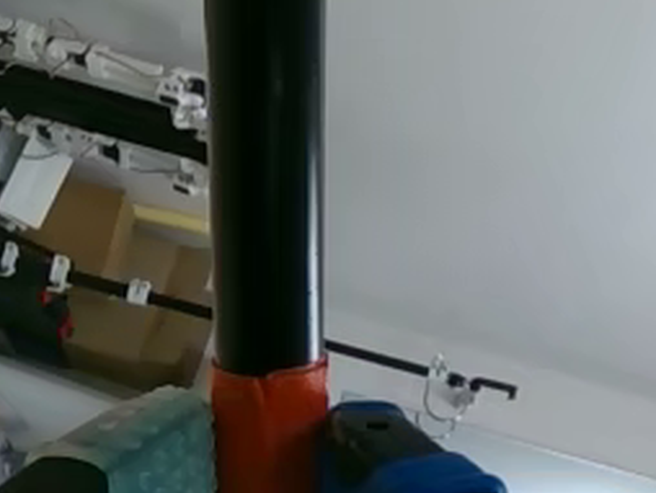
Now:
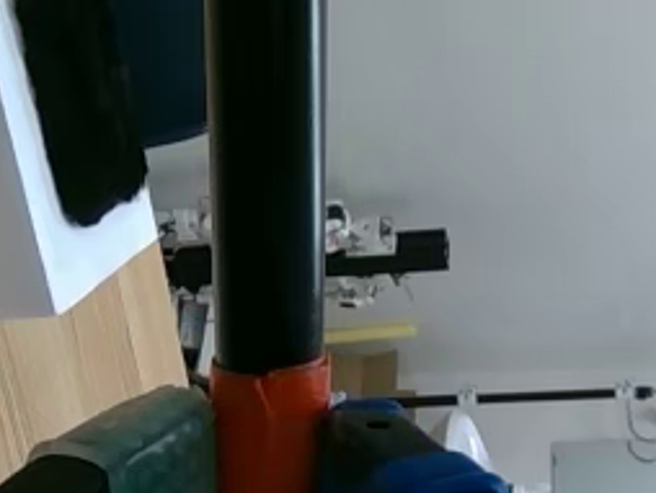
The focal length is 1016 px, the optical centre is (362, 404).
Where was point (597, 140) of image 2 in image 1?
[490, 109]
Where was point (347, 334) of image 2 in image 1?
[171, 216]
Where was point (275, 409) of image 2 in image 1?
moved
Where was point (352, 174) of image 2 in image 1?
hidden
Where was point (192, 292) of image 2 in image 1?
[15, 118]
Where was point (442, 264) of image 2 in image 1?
hidden
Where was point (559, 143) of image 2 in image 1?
[451, 98]
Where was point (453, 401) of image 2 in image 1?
hidden
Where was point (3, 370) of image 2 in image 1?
out of view
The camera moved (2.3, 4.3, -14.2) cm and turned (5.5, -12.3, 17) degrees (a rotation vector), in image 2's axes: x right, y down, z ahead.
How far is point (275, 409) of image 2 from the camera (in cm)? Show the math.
Match in image 1: it moved, so can't triangulate
Depth by eye ≈ 11.5 cm
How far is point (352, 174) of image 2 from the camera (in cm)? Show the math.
Match in image 1: hidden, so can't triangulate
Depth by eye ≈ 203.8 cm
